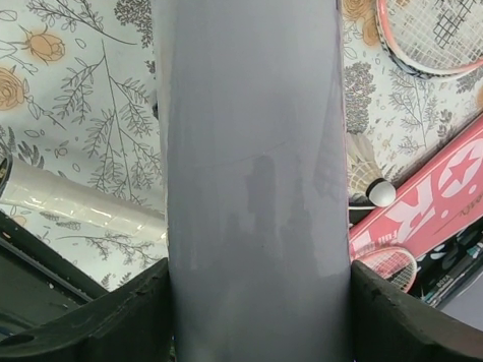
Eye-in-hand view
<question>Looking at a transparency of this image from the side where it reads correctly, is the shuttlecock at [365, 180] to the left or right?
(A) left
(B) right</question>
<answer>(B) right</answer>
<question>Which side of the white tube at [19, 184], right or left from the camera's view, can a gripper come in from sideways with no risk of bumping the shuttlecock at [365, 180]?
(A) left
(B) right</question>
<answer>(A) left</answer>
